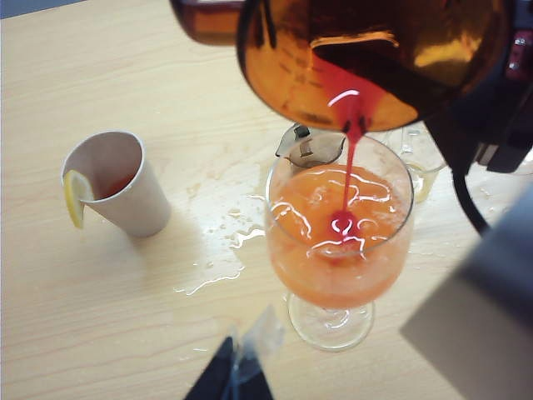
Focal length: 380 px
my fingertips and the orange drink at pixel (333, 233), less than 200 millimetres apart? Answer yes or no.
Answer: yes
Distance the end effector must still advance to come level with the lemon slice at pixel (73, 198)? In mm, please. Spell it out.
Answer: one hundred ninety-one millimetres
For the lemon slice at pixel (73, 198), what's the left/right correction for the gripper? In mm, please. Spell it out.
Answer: one hundred forty-seven millimetres left
